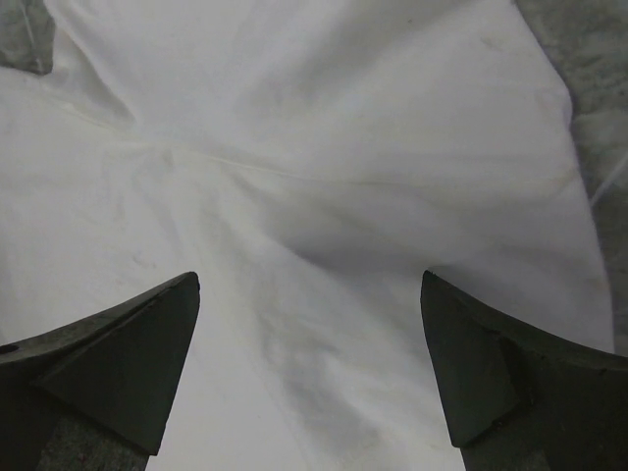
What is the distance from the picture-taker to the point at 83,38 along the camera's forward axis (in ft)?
0.61

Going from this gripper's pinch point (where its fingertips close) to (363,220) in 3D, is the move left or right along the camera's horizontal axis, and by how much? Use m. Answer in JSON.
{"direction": "right", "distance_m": 0.022}

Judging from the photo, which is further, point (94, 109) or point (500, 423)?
point (94, 109)

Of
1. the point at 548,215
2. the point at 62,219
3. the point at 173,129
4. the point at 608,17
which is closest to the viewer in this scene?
the point at 608,17

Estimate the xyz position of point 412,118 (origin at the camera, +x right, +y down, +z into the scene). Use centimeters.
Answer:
(3.2, -4.0, 13.4)

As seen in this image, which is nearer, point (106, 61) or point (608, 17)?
point (608, 17)

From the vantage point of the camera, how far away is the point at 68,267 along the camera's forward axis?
263mm

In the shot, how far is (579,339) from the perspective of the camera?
0.445 feet

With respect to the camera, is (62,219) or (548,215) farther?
(62,219)

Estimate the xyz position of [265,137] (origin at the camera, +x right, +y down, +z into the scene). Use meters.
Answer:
(-0.024, -0.040, 0.162)

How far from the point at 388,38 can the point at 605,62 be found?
2.51 inches

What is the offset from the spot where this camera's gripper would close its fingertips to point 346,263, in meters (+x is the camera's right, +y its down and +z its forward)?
(0.016, -0.006, 0.017)

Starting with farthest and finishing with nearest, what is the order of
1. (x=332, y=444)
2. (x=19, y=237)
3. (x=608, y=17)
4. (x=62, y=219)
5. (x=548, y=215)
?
(x=19, y=237) → (x=62, y=219) → (x=332, y=444) → (x=548, y=215) → (x=608, y=17)

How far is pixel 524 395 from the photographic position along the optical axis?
0.07m

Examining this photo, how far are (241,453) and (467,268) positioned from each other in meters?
0.20

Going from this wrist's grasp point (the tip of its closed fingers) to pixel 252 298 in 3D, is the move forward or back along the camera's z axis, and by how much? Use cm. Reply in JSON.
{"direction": "forward", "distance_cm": 4.8}

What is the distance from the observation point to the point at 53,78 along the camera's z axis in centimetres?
20.5

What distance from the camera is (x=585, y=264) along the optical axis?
0.416 ft

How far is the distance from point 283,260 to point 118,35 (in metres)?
0.13

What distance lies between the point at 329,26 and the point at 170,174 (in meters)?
0.11

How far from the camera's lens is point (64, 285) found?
27.3cm

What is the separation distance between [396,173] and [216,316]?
13.1 centimetres

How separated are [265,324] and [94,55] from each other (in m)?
0.16

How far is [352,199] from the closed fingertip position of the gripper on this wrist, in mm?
37

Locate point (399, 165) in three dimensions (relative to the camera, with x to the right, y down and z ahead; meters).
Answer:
(0.029, -0.025, 0.142)

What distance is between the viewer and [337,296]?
17.5cm

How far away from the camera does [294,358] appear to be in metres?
0.20
